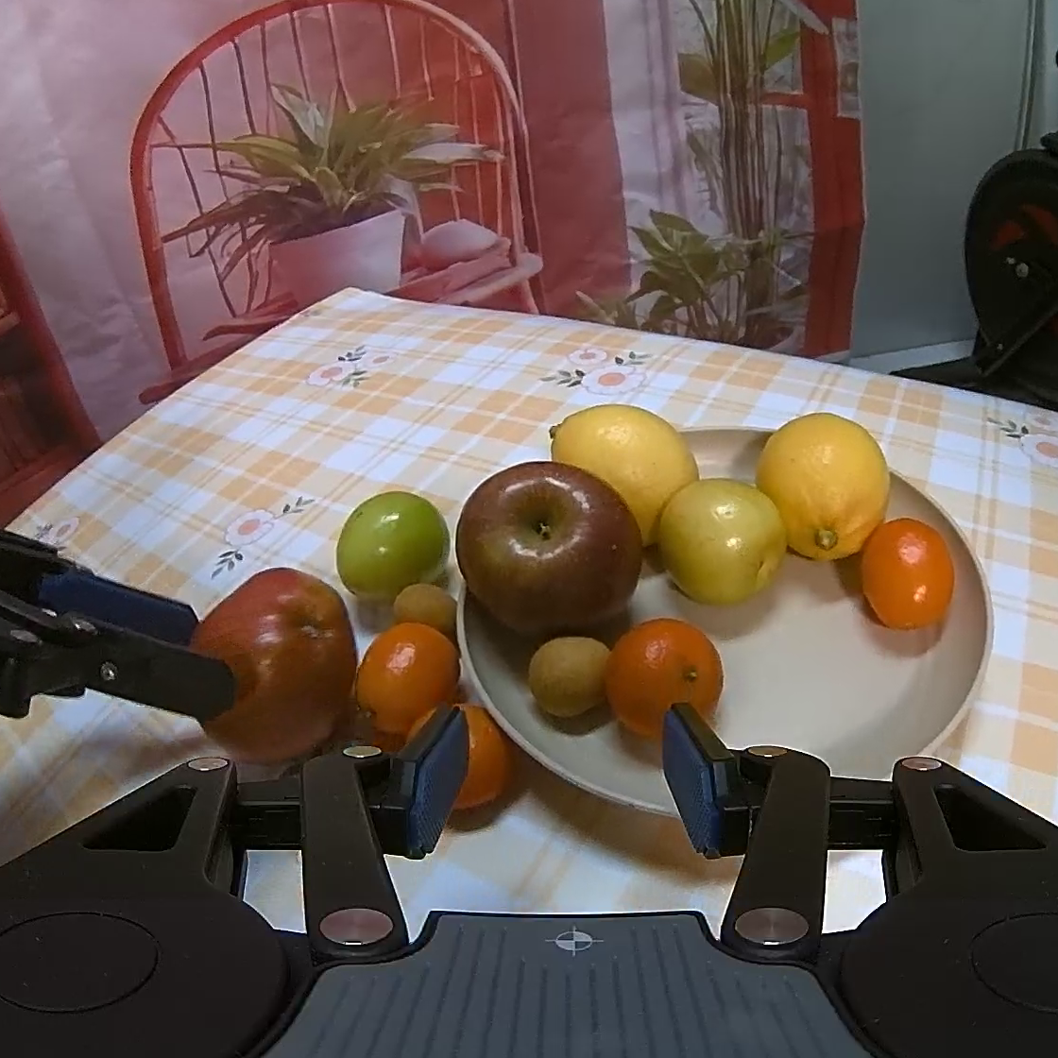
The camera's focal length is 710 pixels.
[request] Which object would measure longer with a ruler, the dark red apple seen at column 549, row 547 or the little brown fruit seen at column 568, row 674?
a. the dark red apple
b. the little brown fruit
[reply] a
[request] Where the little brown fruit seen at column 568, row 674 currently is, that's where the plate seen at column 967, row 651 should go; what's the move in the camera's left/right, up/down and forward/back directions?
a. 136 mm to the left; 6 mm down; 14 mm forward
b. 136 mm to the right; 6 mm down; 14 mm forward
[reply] a
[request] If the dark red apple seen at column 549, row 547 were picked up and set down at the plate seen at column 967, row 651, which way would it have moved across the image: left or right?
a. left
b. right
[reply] b
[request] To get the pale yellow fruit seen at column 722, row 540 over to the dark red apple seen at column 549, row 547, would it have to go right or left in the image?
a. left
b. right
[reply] a
